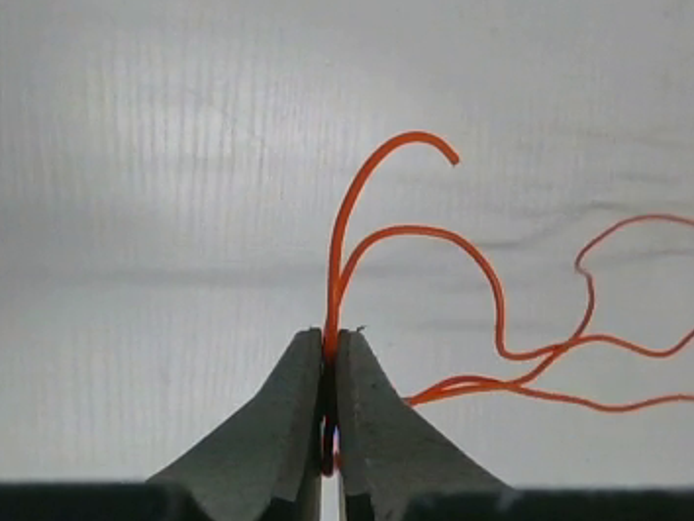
Give an estimate of the distance between the spot at pixel (555, 171) and the spot at pixel (42, 0). Give it in centimeters.
About 20.5 centimeters.
Could you estimate how far the spot at pixel (247, 116) is from the camera in centimeters?
Estimated at 26.7 centimeters.
Compute the depth of the spot at pixel (544, 331) in camera coordinates. Give it in centimeters.
That's 33.2 centimeters.
Answer this for the image: the spot at pixel (555, 171) closer to the camera than the spot at pixel (69, 275)? Reply YES or NO.
NO
Which is nearer to the camera, would you say: the spot at pixel (202, 427) or the spot at pixel (42, 0)?
The spot at pixel (42, 0) is closer to the camera.
the depth at the spot at pixel (428, 326) in centimeters?
Close to 31.0 centimeters.
In the actual world, the spot at pixel (69, 275) is how far from the spot at pixel (202, 427) in centimeters?
Around 7.6 centimeters.
Could you tell me how far apart the spot at pixel (544, 331) and the spot at pixel (247, 116) really are in centimeters?
I'd say 16.0 centimeters.
